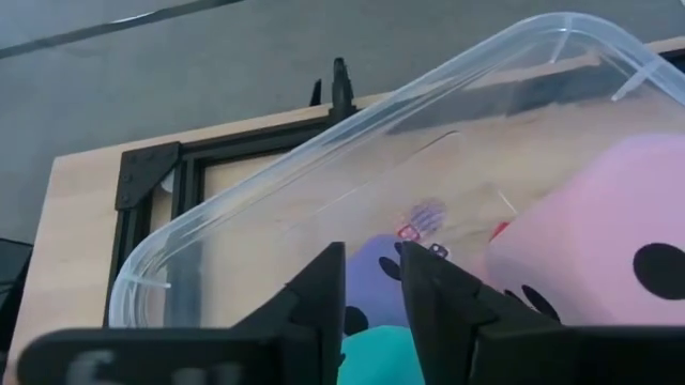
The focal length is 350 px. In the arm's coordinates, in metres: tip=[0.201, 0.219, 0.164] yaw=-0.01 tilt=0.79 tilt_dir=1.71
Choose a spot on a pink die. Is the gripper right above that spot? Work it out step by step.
Pink die: pixel (585, 257)
Going straight down, the gripper lands at: (387, 291)
Error right in the image ≈ 0.065 m
Error up in the image ≈ 0.000 m
Image right, in the arm's axes = (cos(yaw), sin(yaw)) = (cos(-0.01), sin(-0.01)) = (1.000, -0.010)
Image up, in the arm's axes = (-sin(yaw), cos(yaw)) = (0.010, 1.000)
Move = error right * image right + error up * image up = 0.065 * (1.000, -0.010) + 0.000 * (0.010, 1.000) = (0.065, -0.001) m
Target = tip + move = (0.201, 0.219) + (0.065, -0.001) = (0.266, 0.218) m
Distance to move = sqrt(0.065^2 + (-0.001)^2) = 0.065 m
Lined up (within 0.02 m)? 0.065 >= 0.02, so no
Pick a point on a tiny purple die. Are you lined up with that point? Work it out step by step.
Tiny purple die: pixel (375, 301)
Going straight down, the gripper lands at: (387, 291)
Error right in the image ≈ -0.006 m
Error up in the image ≈ -0.004 m
Image right, in the arm's axes = (cos(yaw), sin(yaw)) = (cos(-0.01), sin(-0.01)) = (1.000, -0.010)
Image up, in the arm's axes = (-sin(yaw), cos(yaw)) = (0.010, 1.000)
Move = error right * image right + error up * image up = -0.006 * (1.000, -0.010) + (-0.004) * (0.010, 1.000) = (-0.006, -0.004) m
Target = tip + move = (0.201, 0.219) + (-0.006, -0.004) = (0.195, 0.215) m
Distance to move = sqrt((-0.006)^2 + (-0.004)^2) = 0.007 m
Lined up (within 0.02 m)? 0.007 < 0.02, so yes
